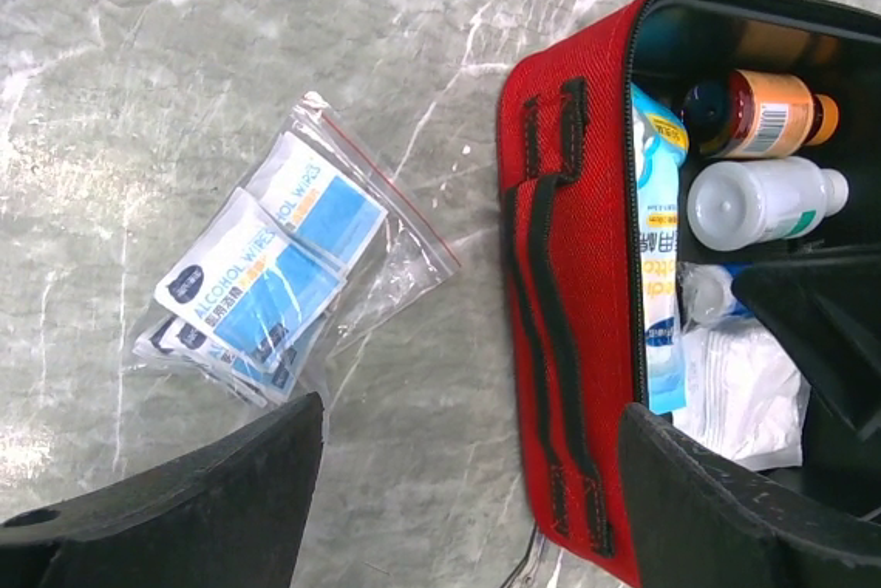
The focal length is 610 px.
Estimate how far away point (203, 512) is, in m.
0.089
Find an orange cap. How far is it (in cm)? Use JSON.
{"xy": [829, 110], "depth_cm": 33.5}
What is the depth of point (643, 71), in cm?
30.6
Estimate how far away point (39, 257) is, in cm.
20.1
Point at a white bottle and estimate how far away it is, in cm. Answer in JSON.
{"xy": [750, 203], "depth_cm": 30.0}
